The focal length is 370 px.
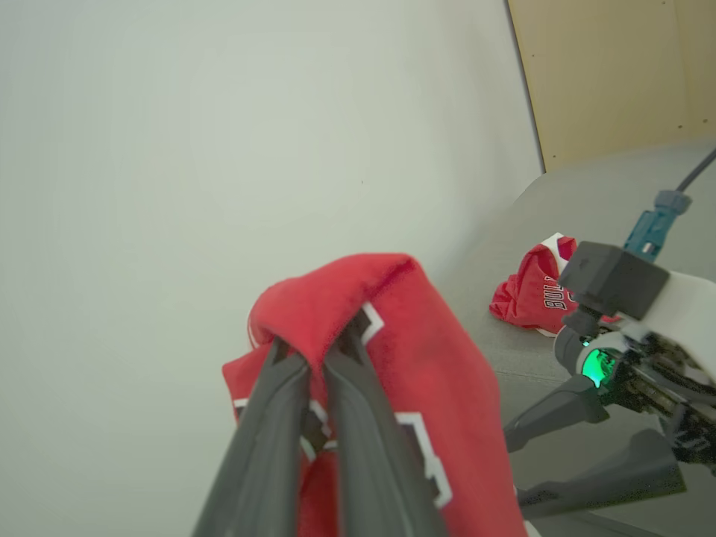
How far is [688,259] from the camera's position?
2.071 ft

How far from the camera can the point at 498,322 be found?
65.7cm

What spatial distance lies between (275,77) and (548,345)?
2.052 feet

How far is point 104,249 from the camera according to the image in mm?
442

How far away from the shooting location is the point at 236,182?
570mm

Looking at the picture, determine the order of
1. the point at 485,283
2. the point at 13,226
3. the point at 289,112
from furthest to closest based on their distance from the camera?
the point at 485,283 > the point at 289,112 > the point at 13,226

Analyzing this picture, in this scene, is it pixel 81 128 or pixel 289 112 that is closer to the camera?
pixel 81 128

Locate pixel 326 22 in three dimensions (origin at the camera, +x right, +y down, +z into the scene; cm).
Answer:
(-6.2, -49.3, 70.7)

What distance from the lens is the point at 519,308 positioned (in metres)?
0.599

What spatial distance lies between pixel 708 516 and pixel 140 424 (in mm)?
719

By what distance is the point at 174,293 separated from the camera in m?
0.505

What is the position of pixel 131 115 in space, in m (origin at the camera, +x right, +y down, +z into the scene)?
(-0.305, -0.206, 0.456)

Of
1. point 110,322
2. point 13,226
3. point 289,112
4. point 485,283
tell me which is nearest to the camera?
point 13,226

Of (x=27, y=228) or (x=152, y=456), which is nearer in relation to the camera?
(x=27, y=228)

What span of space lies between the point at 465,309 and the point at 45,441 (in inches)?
27.25

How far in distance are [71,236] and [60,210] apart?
3.4 cm

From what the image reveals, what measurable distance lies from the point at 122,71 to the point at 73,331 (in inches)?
13.73

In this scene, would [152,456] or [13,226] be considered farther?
[152,456]

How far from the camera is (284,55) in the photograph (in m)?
0.644

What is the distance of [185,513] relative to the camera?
2.128 ft

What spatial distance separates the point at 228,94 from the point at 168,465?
1.990 feet

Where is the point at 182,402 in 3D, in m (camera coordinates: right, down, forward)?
(-0.266, 0.205, 0.533)

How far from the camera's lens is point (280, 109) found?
633mm
